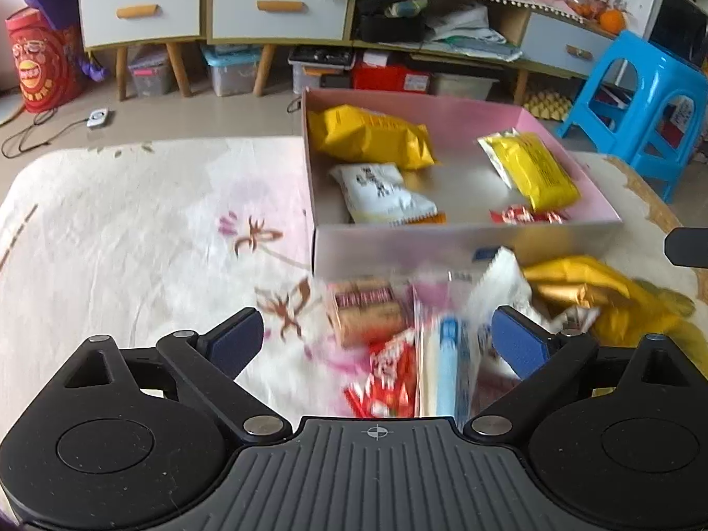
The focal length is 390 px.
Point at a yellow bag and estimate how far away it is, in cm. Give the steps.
Location: (345, 132)
Edges: (308, 123), (431, 154)
Size in pixels = sqrt((431 - 308)^2 + (154 - 123)^2) = 127 px
Real size: about 11.3 cm
Depth = focal length * real size / size in pixels = 390 * 11.3 / 127 = 34.7 cm
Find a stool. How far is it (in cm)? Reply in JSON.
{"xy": [664, 78], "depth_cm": 81.7}
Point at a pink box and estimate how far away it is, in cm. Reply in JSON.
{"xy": [464, 187], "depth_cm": 35.7}
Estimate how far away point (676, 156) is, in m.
1.008
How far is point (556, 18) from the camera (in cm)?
103.5
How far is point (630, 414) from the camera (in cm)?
5.1
